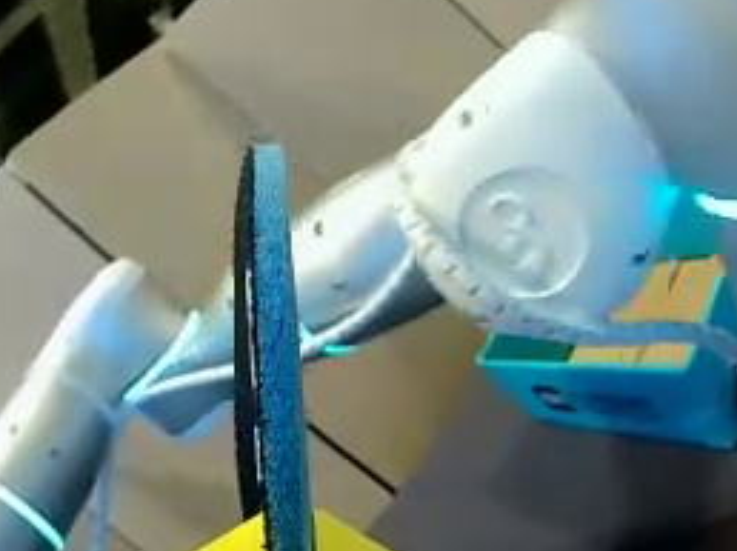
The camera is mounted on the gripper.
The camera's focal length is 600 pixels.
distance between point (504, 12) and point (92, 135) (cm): 146
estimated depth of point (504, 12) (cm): 199
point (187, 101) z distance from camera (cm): 186
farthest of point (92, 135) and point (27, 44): point (27, 44)
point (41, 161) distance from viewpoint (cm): 151
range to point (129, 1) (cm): 490
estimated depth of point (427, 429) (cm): 194
